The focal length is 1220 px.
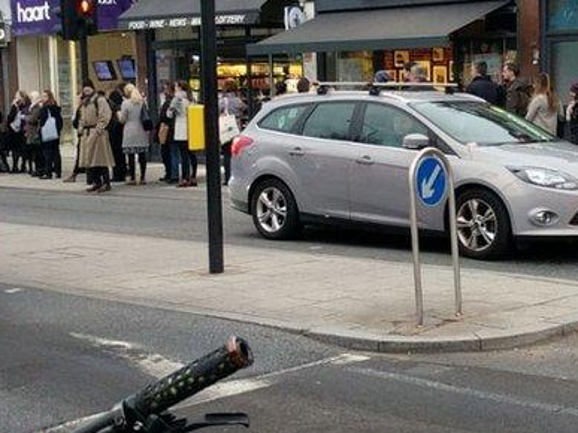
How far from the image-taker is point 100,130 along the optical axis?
21.7m

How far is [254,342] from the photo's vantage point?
27.0 feet

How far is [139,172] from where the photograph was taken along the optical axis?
25919 mm

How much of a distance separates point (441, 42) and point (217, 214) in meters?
12.0

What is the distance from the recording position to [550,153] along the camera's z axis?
11.7 meters

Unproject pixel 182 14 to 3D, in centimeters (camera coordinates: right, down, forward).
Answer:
(-237, -454, 2764)

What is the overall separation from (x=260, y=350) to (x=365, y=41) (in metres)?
15.6

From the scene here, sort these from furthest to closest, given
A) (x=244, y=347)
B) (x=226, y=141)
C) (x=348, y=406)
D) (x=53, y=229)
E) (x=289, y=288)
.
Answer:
(x=226, y=141)
(x=53, y=229)
(x=289, y=288)
(x=348, y=406)
(x=244, y=347)

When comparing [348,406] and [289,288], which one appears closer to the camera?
[348,406]

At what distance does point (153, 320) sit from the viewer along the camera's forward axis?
9.08 meters

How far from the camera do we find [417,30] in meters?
22.2

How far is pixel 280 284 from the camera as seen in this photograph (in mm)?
10179

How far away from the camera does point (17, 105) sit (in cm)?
2712

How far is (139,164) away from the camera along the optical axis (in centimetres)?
2527

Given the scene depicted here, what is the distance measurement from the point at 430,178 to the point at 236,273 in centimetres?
258

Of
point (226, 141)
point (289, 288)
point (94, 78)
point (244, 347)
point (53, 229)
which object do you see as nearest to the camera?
point (244, 347)

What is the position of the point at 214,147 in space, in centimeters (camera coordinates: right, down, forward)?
(-62, -58, 1023)

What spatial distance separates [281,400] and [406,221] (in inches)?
219

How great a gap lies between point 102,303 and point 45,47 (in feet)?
81.6

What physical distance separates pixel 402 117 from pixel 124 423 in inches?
413

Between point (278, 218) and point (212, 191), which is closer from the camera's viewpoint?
point (212, 191)

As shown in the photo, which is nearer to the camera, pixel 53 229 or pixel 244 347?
pixel 244 347

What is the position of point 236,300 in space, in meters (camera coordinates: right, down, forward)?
(-0.40, 0.65, 9.49)
